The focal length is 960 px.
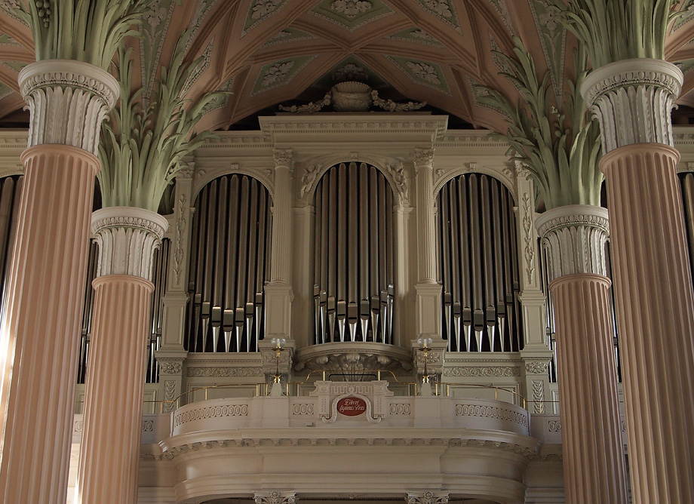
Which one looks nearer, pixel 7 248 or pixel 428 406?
pixel 428 406

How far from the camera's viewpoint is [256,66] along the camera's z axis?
2209cm

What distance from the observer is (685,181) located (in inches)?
848

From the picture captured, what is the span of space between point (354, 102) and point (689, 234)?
8.17 metres

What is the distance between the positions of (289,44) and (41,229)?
11.0 meters

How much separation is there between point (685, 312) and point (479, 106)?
12.0 m

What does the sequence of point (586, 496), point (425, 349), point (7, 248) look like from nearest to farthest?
point (586, 496) → point (425, 349) → point (7, 248)

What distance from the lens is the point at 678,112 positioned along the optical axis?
22344mm

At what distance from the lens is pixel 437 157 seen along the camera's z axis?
2250cm

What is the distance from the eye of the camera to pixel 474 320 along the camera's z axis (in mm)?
20719

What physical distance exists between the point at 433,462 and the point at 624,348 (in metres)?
5.65

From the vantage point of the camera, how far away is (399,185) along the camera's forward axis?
22.0 m

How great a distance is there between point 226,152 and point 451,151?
5.28 metres

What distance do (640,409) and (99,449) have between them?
28.5ft

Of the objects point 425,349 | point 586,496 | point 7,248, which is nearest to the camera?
point 586,496

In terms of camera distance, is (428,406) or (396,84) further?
(396,84)

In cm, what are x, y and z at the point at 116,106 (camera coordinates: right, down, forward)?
(-410, -260, 1709)

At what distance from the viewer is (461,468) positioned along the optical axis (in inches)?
650

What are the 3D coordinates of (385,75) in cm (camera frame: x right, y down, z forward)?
(93, -423, 2297)

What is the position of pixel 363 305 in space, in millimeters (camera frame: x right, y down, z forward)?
(348, 1142, 20609)

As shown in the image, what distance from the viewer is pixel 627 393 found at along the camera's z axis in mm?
11508

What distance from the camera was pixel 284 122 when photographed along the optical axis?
72.6 feet
